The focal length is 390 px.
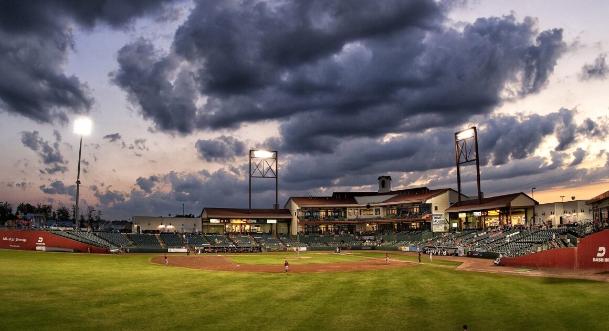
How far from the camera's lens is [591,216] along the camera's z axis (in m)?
63.7

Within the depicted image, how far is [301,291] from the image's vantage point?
2919 centimetres

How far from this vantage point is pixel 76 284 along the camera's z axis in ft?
93.8

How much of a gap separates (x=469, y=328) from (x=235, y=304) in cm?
1324

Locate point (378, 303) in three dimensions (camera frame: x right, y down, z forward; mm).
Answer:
(4744, 8801, 25156)

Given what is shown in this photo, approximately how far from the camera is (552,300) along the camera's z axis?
81.1ft

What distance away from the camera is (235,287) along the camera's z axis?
3075 centimetres

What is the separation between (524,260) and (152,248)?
61.1m

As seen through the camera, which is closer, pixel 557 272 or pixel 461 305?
pixel 461 305

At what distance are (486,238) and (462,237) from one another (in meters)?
8.27

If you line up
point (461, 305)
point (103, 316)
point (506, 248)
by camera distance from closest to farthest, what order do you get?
point (103, 316)
point (461, 305)
point (506, 248)

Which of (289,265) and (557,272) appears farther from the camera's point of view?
(289,265)

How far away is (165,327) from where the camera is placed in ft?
62.5

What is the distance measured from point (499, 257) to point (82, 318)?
42.5 metres

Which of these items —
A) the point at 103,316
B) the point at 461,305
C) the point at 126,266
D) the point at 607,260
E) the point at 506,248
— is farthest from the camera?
the point at 506,248

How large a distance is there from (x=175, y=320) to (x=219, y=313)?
2.53 metres

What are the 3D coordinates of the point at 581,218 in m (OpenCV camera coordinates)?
(46.22, 8.88, 65.62)

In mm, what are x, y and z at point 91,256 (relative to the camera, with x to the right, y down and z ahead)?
(-29745, 12696, 54906)

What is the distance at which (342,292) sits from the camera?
2889 cm

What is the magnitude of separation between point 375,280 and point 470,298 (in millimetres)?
10931

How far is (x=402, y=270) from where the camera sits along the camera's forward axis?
4431 centimetres

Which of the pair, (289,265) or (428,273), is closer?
(428,273)

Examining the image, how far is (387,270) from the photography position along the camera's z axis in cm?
4494
